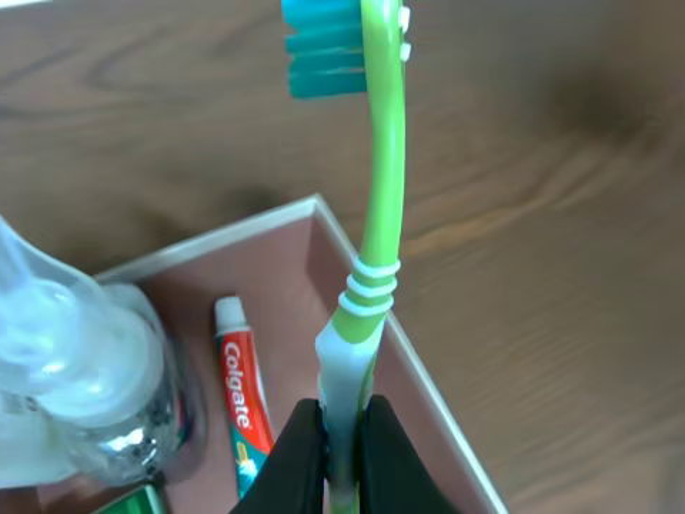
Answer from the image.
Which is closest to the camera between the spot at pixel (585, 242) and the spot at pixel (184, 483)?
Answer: the spot at pixel (184, 483)
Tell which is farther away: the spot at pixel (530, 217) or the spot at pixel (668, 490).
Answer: the spot at pixel (530, 217)
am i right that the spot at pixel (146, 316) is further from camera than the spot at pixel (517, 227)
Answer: no
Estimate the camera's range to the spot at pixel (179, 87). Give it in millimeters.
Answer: roughly 373 mm
